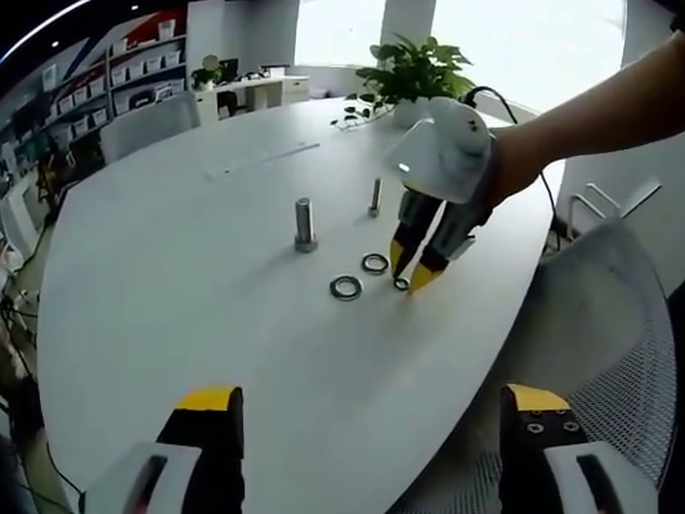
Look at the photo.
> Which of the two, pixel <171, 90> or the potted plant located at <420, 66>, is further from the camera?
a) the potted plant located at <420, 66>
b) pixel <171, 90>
b
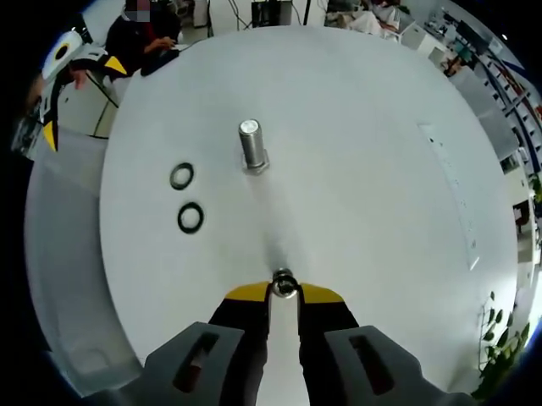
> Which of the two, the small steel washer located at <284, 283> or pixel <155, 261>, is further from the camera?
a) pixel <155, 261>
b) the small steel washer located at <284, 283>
a
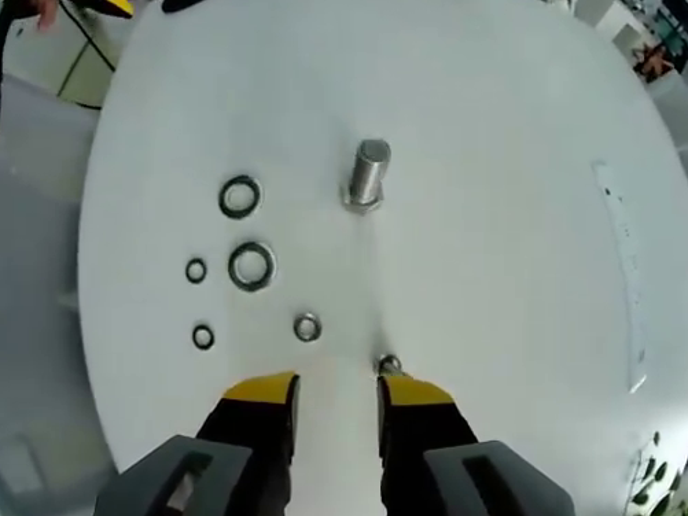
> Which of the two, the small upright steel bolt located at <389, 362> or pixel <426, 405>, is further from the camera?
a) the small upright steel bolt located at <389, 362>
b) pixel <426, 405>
a
